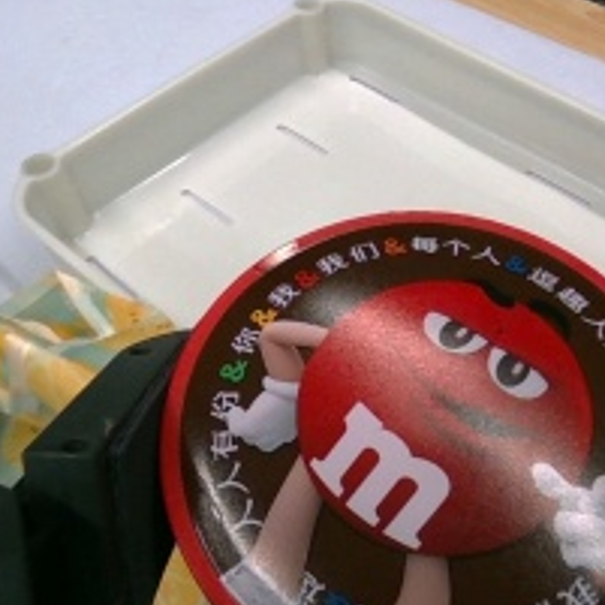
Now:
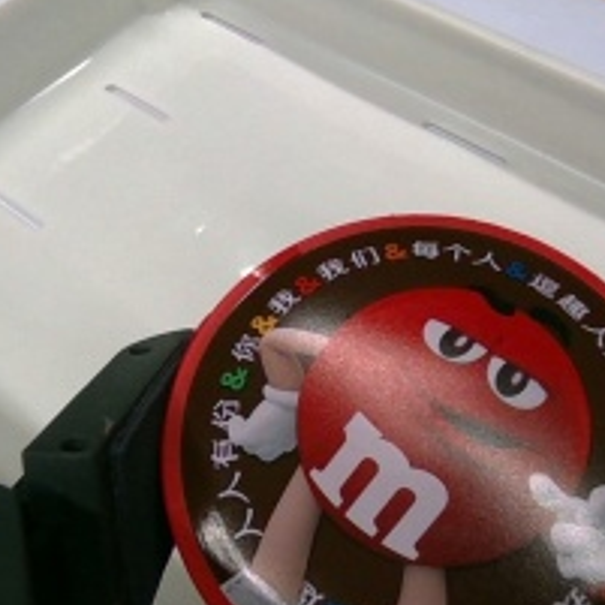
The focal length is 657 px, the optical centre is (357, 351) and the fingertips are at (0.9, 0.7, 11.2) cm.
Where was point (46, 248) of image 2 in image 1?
[234, 240]
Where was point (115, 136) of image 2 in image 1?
[285, 163]
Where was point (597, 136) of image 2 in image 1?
out of view
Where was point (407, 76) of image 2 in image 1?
[515, 135]
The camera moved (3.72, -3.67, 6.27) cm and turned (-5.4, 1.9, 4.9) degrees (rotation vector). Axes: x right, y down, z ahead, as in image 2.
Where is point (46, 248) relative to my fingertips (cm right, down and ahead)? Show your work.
In image 1: (234, 240)
Lens distortion: small
With the camera's turn undone = (234, 240) rotated by (5.4, -1.9, -4.9) degrees = (197, 186)
Shift in x = 197 - 46 = 151 px
Pixels from centre = 197 - 357 = -160 px
Depth = (focal length × move right - pixels from centre × move ahead) / shift = (657 × 3.72 - (-160) × 6.27) / 151 = (2444.04 - (-1003.2)) / 151 = 3447.24 / 151 = 22.8 cm
Right of the camera = (x - centre x) × depth / focal length = (46 - 357) × 22.8 / 657 = -10.8 cm
Down from the camera = (y - centre y) × depth / focal length = (248 - 351) × 22.8 / 657 = -3.6 cm
From the fingertips = (right, down, depth) - fingertips = (-10.8, -3.6, 22.8) - (0.9, 0.7, 11.2) = (-11.7, -4.3, 11.6) cm
Between the fingers? no
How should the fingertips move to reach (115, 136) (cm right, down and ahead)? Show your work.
In image 1: (285, 163)
Lens distortion: small
With the camera's turn undone = (285, 163) rotated by (5.4, -1.9, -4.9) degrees = (241, 101)
Shift in x = 241 - 115 = 126 px
Pixels from centre = 241 - 357 = -116 px
Depth = (focal length × move right - pixels from centre × move ahead) / shift = (657 × 3.72 - (-116) × 6.27) / 126 = (2444.04 - (-727.32)) / 126 = 3171.36 / 126 = 25.2 cm
Right of the camera = (x - centre x) × depth / focal length = (115 - 357) × 25.2 / 657 = -9.3 cm
Down from the camera = (y - centre y) × depth / focal length = (136 - 351) × 25.2 / 657 = -8.2 cm
From the fingertips = (right, down, depth) - fingertips = (-9.3, -8.2, 25.2) - (0.9, 0.7, 11.2) = (-10.2, -8.9, 14.0) cm
Between the fingers? no
